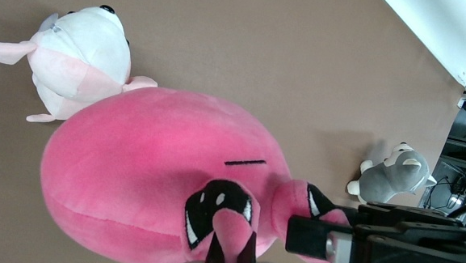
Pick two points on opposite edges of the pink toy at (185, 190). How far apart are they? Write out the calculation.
Physical size ≈ 12.6 cm
Edges: (113, 258), (259, 123)
Size in pixels = √((259 - 113)² + (258 - 123)²) = 199 px
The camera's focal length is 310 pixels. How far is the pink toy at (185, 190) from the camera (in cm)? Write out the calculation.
Depth = focal length × physical size / size in pixels = 310 × 12.6 / 199 = 19.6 cm
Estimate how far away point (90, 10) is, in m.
0.34
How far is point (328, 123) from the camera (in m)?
0.78
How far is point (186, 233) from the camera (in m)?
0.16
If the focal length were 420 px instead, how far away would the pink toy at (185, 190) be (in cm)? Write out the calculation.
Depth = focal length × physical size / size in pixels = 420 × 12.6 / 199 = 26.6 cm
